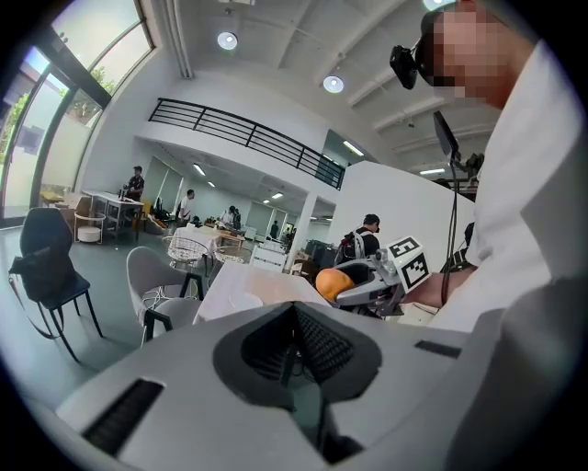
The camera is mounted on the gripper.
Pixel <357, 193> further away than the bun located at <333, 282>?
Yes.
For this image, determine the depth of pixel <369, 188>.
Pixel <369, 188> sits about 318.4 centimetres away.
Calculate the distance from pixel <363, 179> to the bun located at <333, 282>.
Close to 400.0 centimetres.
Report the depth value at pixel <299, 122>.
Pixel <299, 122> sits about 358.3 centimetres away.
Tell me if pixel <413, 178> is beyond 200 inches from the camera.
No.
